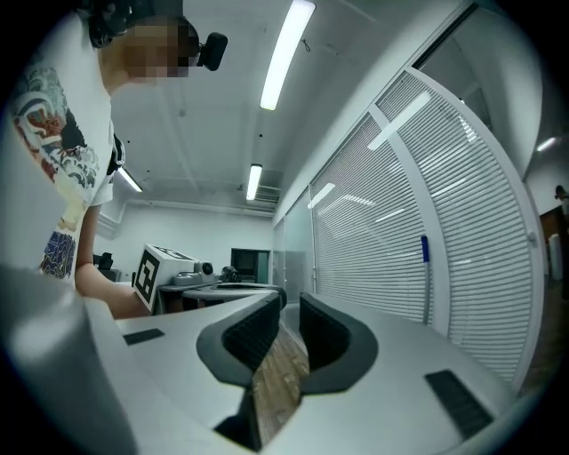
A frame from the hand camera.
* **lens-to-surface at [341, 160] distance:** 1.31 m
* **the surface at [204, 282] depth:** 0.18 m
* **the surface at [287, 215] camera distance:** 3.02 m
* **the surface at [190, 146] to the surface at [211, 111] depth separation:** 0.58 m
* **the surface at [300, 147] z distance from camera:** 2.50 m
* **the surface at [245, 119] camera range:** 2.11 m
